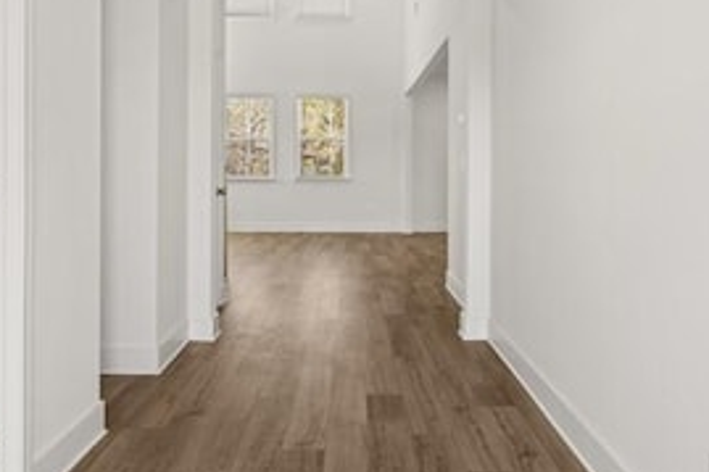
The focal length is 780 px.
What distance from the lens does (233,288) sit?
720 cm

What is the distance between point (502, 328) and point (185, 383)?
6.10 ft

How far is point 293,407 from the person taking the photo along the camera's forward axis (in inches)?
147

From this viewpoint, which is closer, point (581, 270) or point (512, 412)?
point (581, 270)

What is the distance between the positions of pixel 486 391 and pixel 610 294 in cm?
141

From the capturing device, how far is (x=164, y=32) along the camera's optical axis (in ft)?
14.2

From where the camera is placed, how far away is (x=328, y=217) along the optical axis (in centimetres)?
1215

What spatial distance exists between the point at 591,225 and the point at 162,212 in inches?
96.5

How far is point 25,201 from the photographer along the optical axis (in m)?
2.56

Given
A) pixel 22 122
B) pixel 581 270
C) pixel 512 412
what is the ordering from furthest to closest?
pixel 512 412 > pixel 581 270 > pixel 22 122

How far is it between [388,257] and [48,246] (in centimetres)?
677

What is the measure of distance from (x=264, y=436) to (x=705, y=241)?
2.04m

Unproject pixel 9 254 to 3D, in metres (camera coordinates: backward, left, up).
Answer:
(-2.56, 1.14, -0.05)

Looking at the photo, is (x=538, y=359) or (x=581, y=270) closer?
(x=581, y=270)

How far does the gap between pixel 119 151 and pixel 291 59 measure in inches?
316

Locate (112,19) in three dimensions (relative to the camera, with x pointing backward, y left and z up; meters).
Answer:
(-4.18, 1.34, 1.20)

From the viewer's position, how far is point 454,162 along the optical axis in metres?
6.44

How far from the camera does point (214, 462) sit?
121 inches

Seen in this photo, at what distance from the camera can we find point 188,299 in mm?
5020

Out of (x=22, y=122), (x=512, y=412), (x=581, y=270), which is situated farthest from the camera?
(x=512, y=412)

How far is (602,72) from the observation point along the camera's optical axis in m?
2.75

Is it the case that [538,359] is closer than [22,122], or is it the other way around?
[22,122]

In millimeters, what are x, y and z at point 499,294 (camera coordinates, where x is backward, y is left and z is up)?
(-4785, -879, -335)
